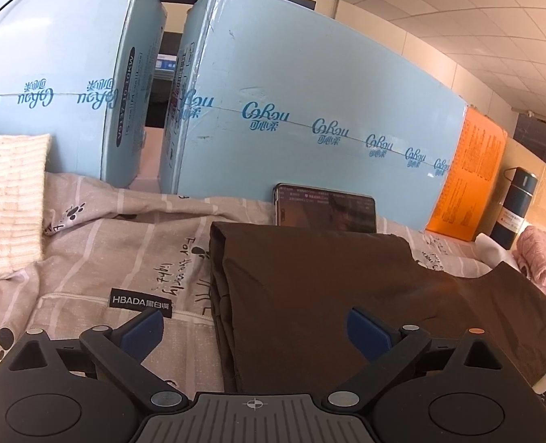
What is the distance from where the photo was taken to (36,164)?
21.8 cm

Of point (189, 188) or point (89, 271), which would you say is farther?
point (189, 188)

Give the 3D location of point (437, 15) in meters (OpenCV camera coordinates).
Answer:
(2.005, -2.496, 2.605)

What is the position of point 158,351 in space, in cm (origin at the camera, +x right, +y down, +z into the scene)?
(-6.7, 7.6, 15.7)

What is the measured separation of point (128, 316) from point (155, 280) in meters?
0.044

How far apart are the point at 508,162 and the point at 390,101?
0.432m

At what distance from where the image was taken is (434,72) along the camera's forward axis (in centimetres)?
388.5

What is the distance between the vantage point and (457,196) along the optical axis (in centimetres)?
56.4

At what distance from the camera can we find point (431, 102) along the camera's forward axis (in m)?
0.397

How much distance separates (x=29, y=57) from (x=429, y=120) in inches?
21.32

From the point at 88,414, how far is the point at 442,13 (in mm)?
4029

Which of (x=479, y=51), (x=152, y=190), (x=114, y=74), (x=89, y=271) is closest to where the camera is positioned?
(x=89, y=271)

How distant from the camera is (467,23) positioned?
2395mm

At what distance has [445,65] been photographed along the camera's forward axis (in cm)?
385.4

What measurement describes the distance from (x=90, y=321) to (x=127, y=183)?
27.1 cm

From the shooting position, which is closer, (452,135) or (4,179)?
(4,179)

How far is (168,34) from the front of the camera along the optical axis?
9.627 ft

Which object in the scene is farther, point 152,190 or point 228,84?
point 152,190

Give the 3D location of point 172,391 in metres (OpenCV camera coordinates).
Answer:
(-0.023, 0.040, 0.060)

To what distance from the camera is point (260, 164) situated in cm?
33.0

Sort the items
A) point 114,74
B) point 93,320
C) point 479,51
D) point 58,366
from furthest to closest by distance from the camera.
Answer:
point 479,51 > point 114,74 > point 93,320 > point 58,366

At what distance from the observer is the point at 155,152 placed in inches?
22.05

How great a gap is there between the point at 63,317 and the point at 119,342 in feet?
0.324
